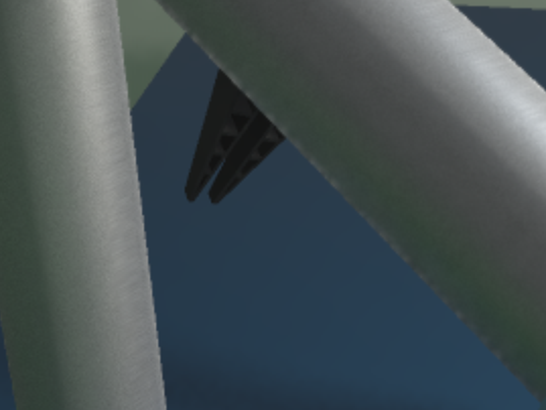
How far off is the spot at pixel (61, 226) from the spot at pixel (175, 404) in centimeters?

42.7cm.

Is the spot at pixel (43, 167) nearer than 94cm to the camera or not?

Yes.

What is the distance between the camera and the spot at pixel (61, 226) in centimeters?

57.7cm.

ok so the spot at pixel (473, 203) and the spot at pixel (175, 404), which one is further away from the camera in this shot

The spot at pixel (175, 404).

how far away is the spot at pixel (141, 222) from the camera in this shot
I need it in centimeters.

61.2cm.

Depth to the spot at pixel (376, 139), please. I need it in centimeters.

38.5cm.

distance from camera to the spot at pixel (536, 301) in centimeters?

35.2cm.

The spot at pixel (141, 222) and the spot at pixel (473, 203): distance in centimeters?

27.7cm.

